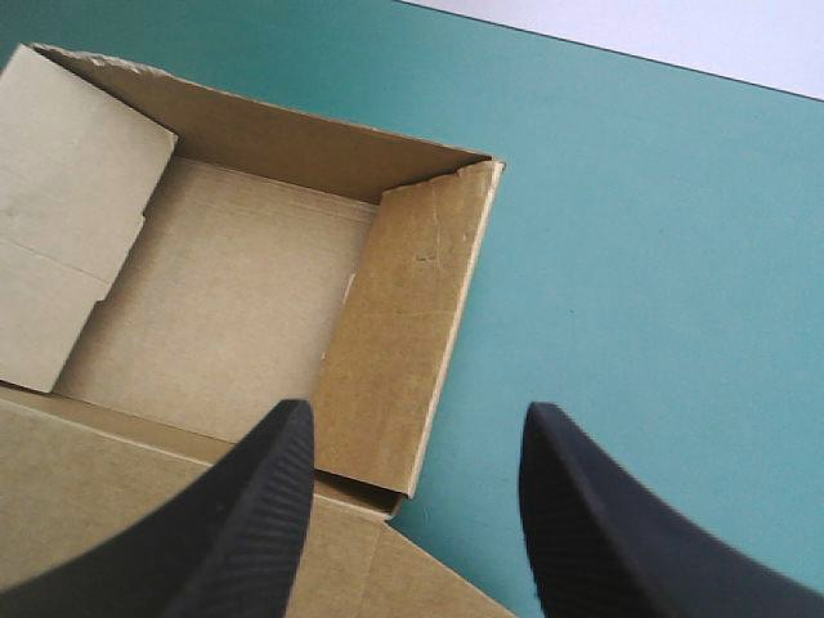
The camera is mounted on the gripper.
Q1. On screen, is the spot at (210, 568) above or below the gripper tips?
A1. Below

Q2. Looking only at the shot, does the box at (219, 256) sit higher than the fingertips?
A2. Yes

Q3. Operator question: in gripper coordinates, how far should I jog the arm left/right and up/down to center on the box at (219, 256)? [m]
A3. Left: 0.132m / down: 0.065m

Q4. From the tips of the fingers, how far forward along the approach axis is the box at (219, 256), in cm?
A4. 30.5cm

